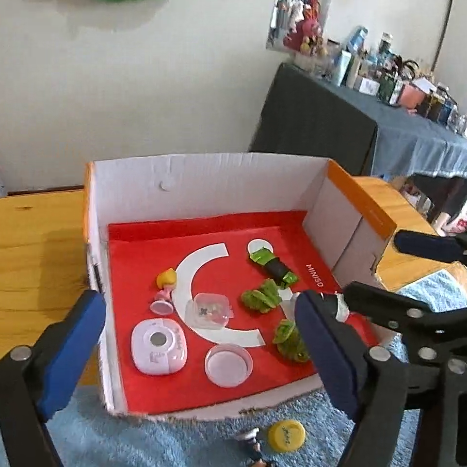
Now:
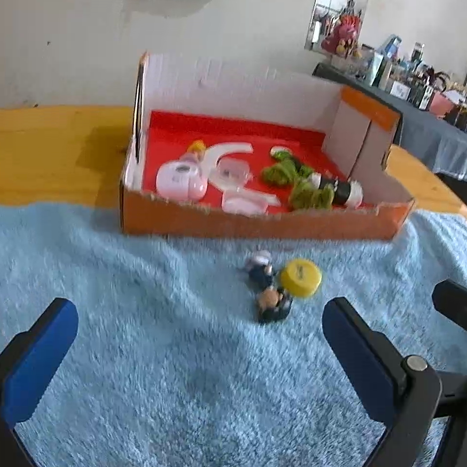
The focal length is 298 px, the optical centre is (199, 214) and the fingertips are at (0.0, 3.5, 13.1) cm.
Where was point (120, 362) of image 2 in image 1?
out of view
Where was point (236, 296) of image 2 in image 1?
out of view
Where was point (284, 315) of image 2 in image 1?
out of view
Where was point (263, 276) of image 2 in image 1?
[252, 451]
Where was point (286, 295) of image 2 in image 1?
[274, 465]
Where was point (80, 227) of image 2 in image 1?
[72, 419]
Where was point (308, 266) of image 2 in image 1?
[294, 426]
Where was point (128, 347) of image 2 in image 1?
out of view
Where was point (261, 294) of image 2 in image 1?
[252, 465]
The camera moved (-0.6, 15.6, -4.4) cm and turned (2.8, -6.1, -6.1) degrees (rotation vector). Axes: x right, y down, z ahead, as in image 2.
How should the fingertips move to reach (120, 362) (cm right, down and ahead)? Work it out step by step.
Same point in image 1: out of view, so can't triangulate
Depth ≈ 15.6 cm
Right of the camera ≈ -4.7 cm
Down from the camera ≈ 8.7 cm
Offset = (right, down, depth) - fingertips = (-4.7, 8.7, 15.6) - (0.0, 3.5, 13.1) = (-4.7, 5.2, 2.5) cm
Between the fingers? no
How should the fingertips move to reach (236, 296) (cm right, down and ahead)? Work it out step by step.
Same point in image 1: out of view, so can't triangulate
Depth ≈ 20.5 cm
Right of the camera ≈ 2.6 cm
Down from the camera ≈ 5.8 cm
Offset = (right, down, depth) - fingertips = (2.6, 5.8, 20.5) - (0.0, 3.5, 13.1) = (2.6, 2.3, 7.4) cm
Between the fingers? no
